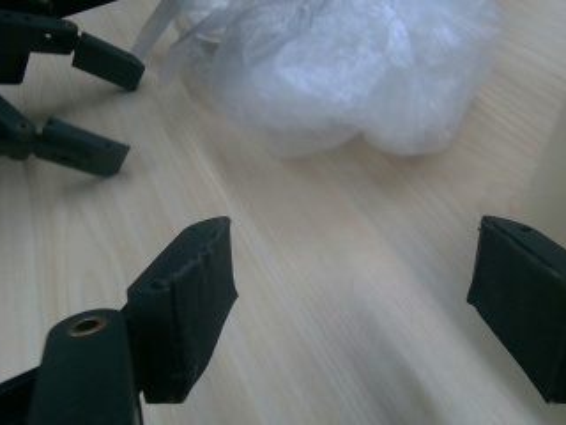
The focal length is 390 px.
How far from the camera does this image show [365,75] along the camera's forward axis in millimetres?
170

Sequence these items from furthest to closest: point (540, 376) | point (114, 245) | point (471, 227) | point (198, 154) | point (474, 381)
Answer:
point (198, 154) > point (114, 245) > point (471, 227) > point (474, 381) > point (540, 376)

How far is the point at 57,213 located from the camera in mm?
228

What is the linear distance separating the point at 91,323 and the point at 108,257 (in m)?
0.147

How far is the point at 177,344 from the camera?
0.071 meters

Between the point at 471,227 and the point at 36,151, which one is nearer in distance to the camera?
the point at 471,227

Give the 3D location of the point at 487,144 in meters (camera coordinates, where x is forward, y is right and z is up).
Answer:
(0.210, 0.117, 0.039)

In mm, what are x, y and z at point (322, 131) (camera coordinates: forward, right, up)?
(180, 19, 38)

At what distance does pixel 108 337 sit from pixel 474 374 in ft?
0.451

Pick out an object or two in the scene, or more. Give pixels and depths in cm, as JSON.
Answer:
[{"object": "plastic bag", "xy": [342, 71], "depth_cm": 17.2}]

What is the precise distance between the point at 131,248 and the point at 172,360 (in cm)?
14.6

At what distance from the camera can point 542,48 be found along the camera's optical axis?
252 mm

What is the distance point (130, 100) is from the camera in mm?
282

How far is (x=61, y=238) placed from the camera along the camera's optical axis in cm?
21.7

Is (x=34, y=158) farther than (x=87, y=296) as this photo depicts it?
Yes

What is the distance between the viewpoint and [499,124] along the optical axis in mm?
217

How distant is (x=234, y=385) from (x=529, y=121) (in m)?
0.215

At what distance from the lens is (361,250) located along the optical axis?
0.602ft
